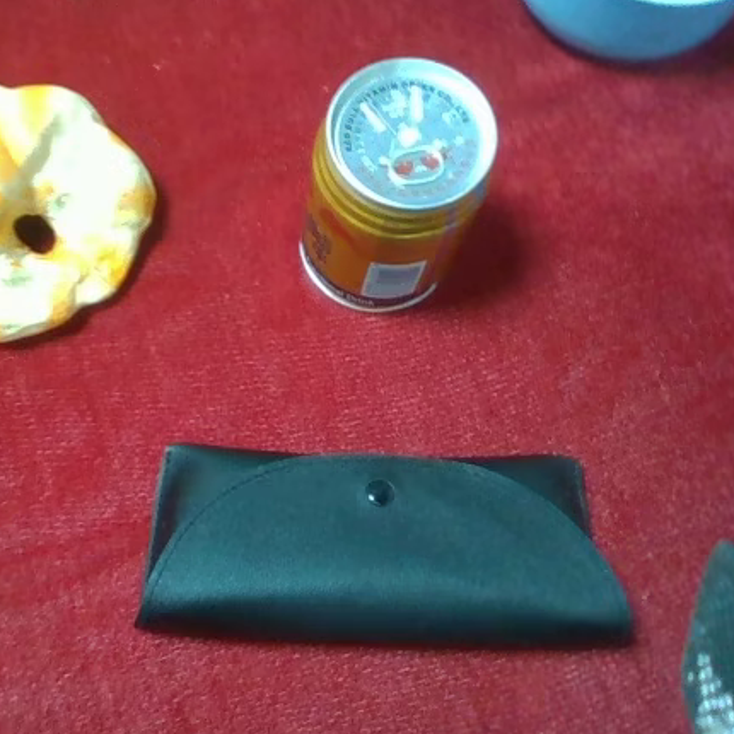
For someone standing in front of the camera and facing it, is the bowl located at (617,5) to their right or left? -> left
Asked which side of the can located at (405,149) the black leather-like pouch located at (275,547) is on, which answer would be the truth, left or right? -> left
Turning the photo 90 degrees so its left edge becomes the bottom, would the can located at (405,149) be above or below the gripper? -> above
